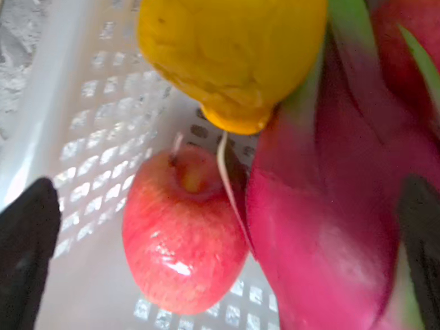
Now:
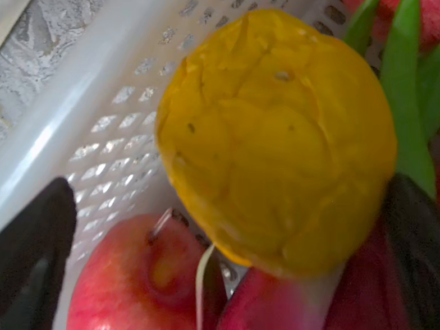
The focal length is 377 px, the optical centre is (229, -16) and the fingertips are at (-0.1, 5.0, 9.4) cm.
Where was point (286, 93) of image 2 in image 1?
out of view
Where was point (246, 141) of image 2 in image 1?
[202, 7]
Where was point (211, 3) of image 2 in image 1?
out of view
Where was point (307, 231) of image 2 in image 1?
[265, 51]
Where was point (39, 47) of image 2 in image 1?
[18, 63]
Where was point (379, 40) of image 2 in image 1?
out of view
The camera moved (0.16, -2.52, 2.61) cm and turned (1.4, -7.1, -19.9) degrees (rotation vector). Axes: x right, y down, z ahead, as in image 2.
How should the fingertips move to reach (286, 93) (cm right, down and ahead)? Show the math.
In image 1: out of view, so can't triangulate
Estimated depth ≈ 9.0 cm
Right of the camera = (x - centre x) · depth / focal length = (286 - 229) · 9.0 / 377 = 1.4 cm
Down from the camera = (y - centre y) · depth / focal length = (93 - (-16)) · 9.0 / 377 = 2.6 cm
Offset = (right, down, depth) - fingertips = (1.4, 2.6, 9.0) - (-0.1, 5.0, 9.4) = (1.5, -2.4, -0.4) cm
Would the fingertips close on that exact spot? no
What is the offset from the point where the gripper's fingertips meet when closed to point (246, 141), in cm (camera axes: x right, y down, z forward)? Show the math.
In image 1: (202, 7)
Lens distortion: small
Without the rotation = (202, 7) rotated by (-1.4, 7.1, 19.9) degrees = (240, 13)
Disparity in y = 13 - 141 = -128 px
Pixels from centre = 13 - (-16) = 29 px
Depth = (focal length · move down - pixels from centre · move ahead) / disparity = (377 · (-2.52) - 29 · 2.61) / (-128) = (-950.04 - 75.69) / (-128) = -1025.73 / (-128) = 8.0 cm
Right of the camera ≈ 0.4 cm
Down from the camera ≈ 3.1 cm
Offset = (right, down, depth) - fingertips = (0.4, 3.1, 8.0) - (-0.1, 5.0, 9.4) = (0.5, -1.9, -1.4) cm
Would the fingertips close on that exact spot? no
